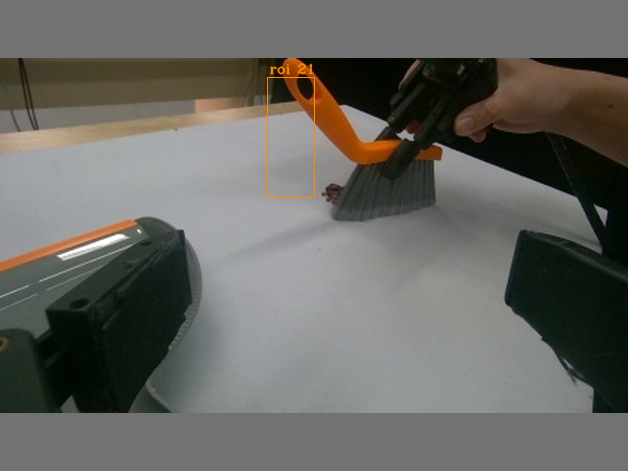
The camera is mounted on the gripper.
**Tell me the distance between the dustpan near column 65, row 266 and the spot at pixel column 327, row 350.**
7.1 inches

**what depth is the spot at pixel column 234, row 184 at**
13.6 inches

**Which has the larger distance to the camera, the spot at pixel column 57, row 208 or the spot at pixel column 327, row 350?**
The spot at pixel column 57, row 208

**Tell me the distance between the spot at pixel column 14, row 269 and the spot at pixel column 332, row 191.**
10.9 inches

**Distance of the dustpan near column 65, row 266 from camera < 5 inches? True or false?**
False

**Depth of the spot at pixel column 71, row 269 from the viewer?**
8.2 inches

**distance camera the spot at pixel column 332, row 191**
14.5 inches

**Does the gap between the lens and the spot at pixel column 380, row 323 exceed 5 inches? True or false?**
True

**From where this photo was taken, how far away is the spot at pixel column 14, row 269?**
7.8 inches

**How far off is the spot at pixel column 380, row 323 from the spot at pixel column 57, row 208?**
10.7 inches

